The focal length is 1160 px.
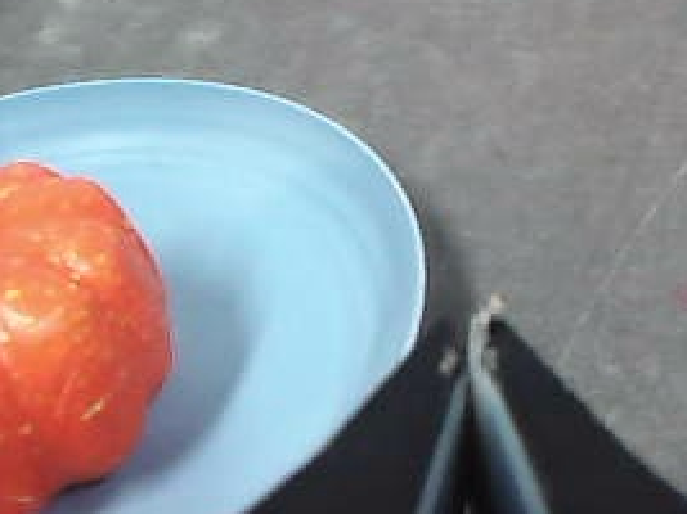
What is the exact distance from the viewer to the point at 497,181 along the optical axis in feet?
1.115

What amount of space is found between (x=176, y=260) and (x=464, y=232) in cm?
8.0

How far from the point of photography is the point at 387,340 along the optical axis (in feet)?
0.926

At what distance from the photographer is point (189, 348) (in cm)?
30.4

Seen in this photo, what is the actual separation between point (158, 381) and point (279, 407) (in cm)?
3.0

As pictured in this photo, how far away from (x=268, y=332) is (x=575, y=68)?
0.146m

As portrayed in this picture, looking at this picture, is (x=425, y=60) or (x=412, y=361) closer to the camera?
(x=412, y=361)

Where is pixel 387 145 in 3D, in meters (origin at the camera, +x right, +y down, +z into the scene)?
(0.013, -0.035, 0.361)

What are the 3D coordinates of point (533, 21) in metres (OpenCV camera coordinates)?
(0.067, -0.084, 0.403)

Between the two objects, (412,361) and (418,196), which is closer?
(412,361)

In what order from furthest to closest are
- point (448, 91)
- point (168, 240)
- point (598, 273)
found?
point (448, 91)
point (168, 240)
point (598, 273)

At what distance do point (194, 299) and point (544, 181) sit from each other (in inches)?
4.13

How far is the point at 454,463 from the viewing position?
10.9cm

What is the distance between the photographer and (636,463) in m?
0.096

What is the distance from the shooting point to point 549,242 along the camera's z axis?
316mm

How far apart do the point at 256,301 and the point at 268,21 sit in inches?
6.04

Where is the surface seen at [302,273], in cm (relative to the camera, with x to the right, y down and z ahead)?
(-1.1, 0.4, 31.6)

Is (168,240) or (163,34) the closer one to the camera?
(168,240)

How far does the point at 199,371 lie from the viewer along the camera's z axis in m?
0.297

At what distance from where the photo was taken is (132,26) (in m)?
0.439

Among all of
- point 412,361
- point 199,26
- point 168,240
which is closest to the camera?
point 412,361

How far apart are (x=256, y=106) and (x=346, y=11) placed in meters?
0.097

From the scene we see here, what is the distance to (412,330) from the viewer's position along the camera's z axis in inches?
10.44
